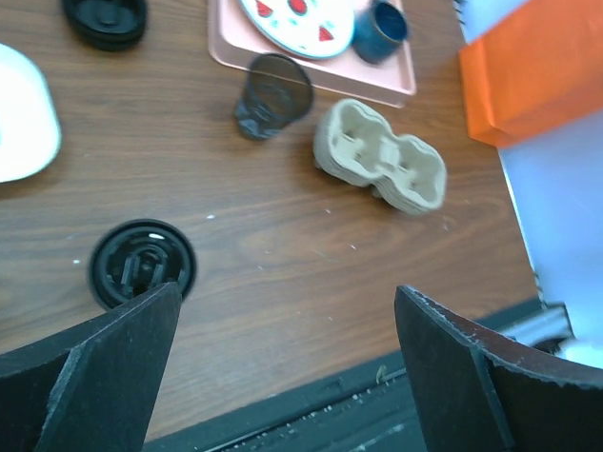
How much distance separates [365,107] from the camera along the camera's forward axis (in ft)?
1.706

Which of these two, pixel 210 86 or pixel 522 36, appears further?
pixel 522 36

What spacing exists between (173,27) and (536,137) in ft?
2.408

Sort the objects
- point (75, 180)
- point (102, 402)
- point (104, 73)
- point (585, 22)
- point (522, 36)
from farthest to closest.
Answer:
point (522, 36) → point (585, 22) → point (104, 73) → point (75, 180) → point (102, 402)

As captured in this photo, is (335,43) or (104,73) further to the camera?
(335,43)

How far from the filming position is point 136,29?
44.3cm

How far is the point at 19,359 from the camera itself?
75 millimetres

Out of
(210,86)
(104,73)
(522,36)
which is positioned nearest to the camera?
(104,73)

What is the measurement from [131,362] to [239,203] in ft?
1.261

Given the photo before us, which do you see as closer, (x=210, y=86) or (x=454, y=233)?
(x=210, y=86)

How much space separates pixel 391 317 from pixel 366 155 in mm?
245

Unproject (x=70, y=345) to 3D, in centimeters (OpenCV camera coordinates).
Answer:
(-5.2, 2.7, 8.3)

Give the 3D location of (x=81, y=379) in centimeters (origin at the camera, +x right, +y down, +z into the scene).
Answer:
(-4.9, 3.4, 8.2)

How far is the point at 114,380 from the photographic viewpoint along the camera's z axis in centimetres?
9.6

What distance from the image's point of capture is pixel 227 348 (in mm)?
435

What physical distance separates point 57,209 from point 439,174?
1.665 feet

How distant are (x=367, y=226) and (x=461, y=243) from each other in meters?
0.214

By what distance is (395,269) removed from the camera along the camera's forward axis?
0.581m

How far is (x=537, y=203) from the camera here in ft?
2.594

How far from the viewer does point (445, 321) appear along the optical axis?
0.102 m

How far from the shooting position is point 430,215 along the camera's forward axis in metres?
0.645

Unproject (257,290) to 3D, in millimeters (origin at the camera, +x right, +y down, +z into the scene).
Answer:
(-55, 82, 468)

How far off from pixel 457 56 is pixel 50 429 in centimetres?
91.9
